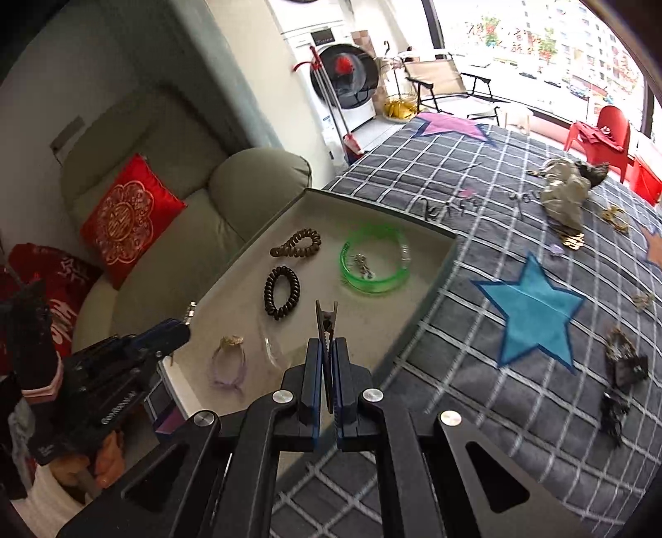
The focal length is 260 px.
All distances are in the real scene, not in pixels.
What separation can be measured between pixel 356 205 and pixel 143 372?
26.6cm

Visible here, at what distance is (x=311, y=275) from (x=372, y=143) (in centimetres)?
155.8

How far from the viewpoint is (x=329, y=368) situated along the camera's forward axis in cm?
11.0

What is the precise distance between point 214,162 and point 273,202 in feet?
1.924

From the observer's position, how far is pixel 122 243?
2.243 feet

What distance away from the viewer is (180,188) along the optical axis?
836 millimetres

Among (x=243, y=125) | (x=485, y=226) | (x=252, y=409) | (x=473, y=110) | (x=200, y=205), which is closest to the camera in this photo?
(x=252, y=409)

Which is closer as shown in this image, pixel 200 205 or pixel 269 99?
pixel 200 205

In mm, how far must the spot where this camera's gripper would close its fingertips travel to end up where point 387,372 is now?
94

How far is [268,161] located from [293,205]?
0.354m

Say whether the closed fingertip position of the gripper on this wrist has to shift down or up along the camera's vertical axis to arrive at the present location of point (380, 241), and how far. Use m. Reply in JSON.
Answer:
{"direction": "up", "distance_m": 0.082}

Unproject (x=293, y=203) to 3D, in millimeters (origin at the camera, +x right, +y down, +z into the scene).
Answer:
(-41, -105, 324)

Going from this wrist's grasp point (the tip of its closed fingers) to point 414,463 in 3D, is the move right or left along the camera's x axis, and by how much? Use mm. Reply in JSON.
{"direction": "right", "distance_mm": 21}

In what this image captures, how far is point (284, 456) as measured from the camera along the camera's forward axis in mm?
180

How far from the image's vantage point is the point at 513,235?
0.227 meters

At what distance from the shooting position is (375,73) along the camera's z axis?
4.194ft

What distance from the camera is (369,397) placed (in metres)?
0.078

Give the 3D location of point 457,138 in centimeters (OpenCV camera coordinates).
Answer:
(24.4, -26.5, 36.5)

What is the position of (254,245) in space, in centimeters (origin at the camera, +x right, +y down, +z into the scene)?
(-8.6, -4.6, 30.6)

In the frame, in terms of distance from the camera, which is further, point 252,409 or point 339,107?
point 339,107

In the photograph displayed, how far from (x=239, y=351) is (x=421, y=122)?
1.742 ft

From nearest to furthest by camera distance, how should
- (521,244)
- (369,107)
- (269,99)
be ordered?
(521,244), (269,99), (369,107)

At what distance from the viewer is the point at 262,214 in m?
0.547

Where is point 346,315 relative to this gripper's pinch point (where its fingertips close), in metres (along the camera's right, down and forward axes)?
(0.020, -0.006, 0.109)

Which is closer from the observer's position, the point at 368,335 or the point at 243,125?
the point at 368,335

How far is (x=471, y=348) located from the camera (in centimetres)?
18.6

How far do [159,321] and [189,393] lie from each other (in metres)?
0.398
